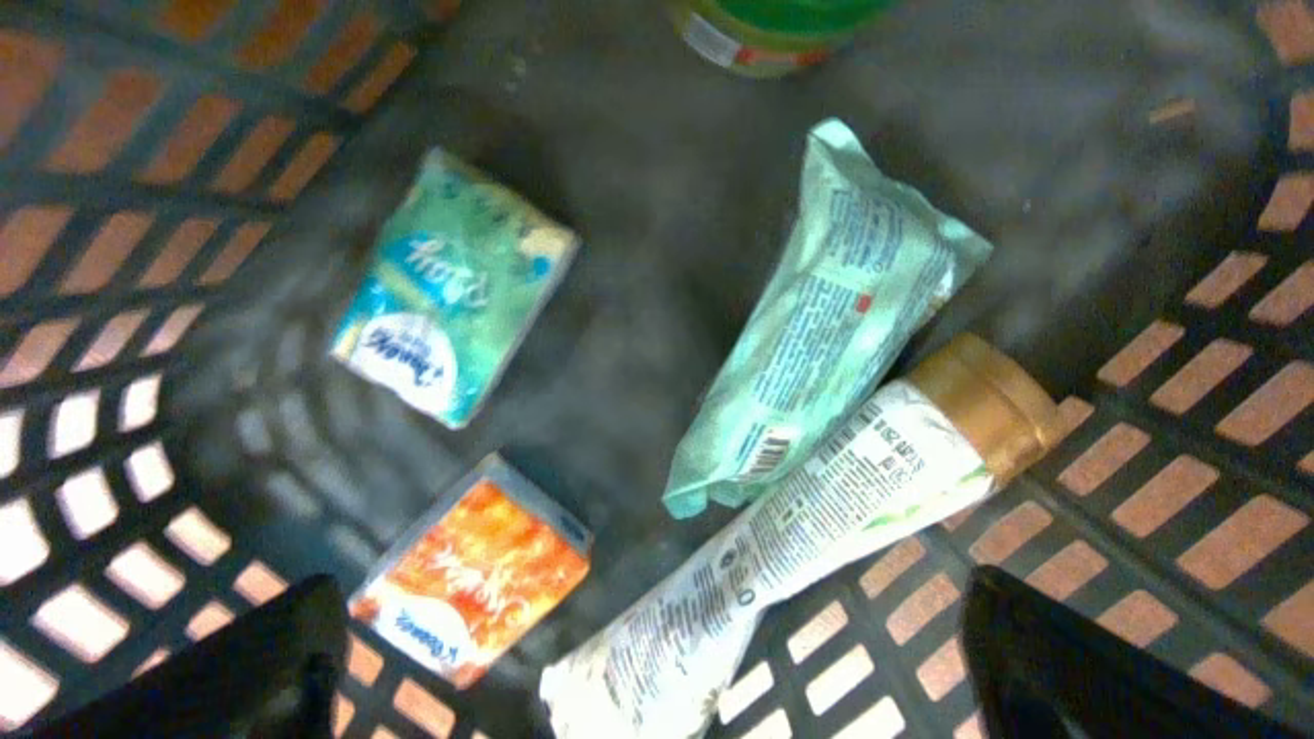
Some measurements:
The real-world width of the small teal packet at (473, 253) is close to 5.2 centimetres.
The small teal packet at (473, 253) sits 20.4 centimetres from the camera.
